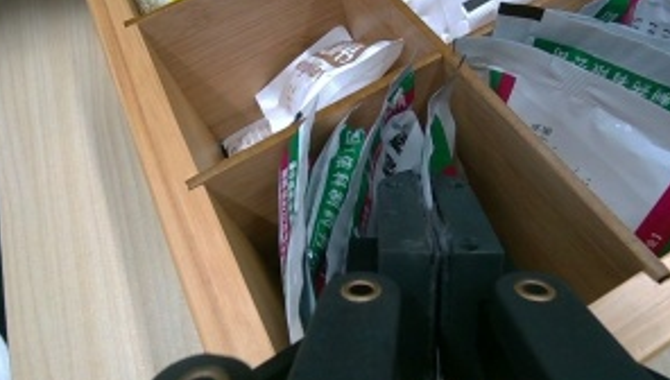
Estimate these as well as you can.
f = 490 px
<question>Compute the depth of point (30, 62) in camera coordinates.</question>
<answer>280mm.</answer>
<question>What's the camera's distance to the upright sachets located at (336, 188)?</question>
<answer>107mm.</answer>
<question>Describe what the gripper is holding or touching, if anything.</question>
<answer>The gripper appears to have a thin, shiny packet with green on it between its jaws.</answer>
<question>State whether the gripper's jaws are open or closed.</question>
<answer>Nearly closed</answer>
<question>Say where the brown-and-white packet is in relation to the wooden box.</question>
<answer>Inside one of its compartments</answer>
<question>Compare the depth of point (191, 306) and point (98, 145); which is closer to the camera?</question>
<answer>Point (191, 306).</answer>
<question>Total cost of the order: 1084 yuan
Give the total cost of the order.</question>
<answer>1084 yuan</answer>
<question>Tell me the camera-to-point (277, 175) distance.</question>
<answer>126mm.</answer>
